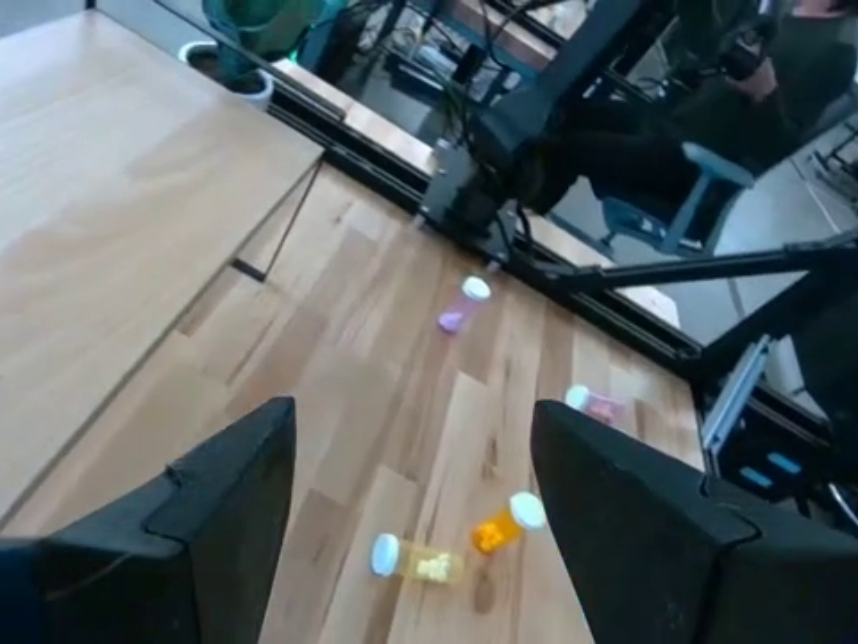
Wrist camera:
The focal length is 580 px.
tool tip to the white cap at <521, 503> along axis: 256mm
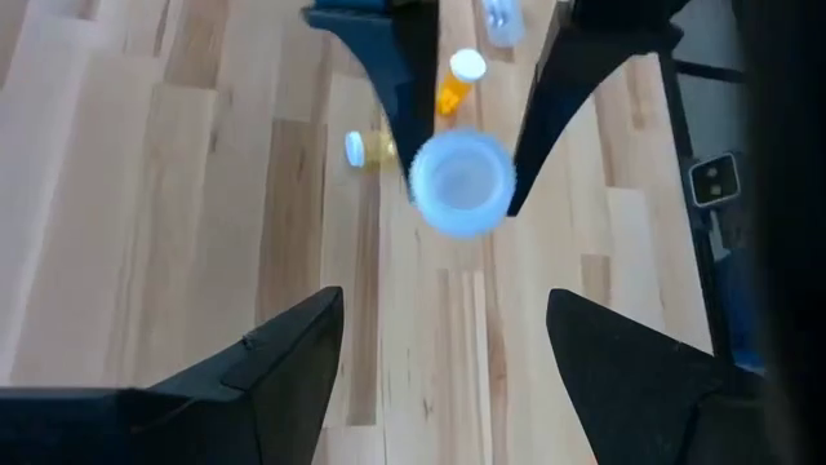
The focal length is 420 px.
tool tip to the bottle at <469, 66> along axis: 254mm
